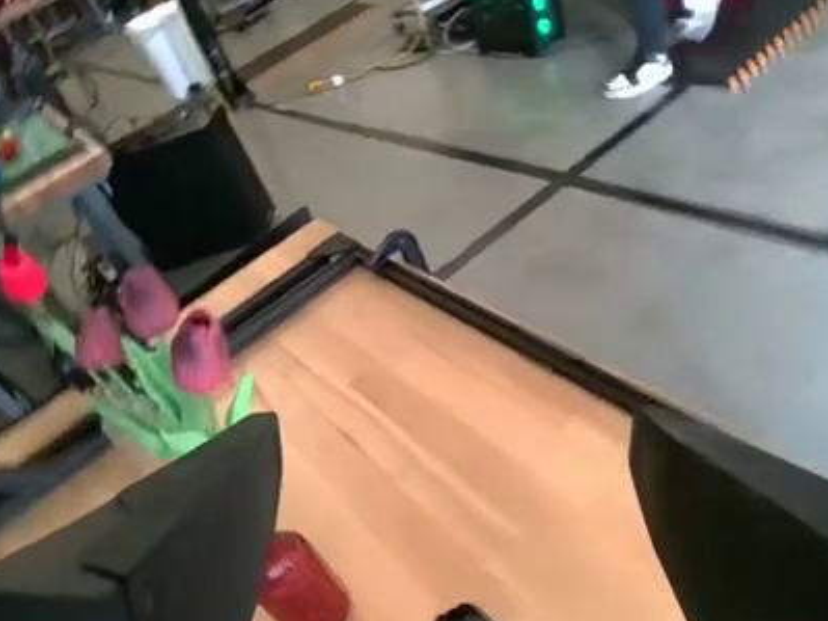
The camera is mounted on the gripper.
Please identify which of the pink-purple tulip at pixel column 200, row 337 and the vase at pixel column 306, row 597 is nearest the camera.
The pink-purple tulip, I think.
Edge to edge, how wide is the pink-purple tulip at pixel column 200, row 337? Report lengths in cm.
Around 2.9 centimeters, I'd say.
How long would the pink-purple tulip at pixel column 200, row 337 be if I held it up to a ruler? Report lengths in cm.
around 4.5 centimeters
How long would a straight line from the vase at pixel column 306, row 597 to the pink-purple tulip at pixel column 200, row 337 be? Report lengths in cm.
My estimate is 26.7 centimeters.
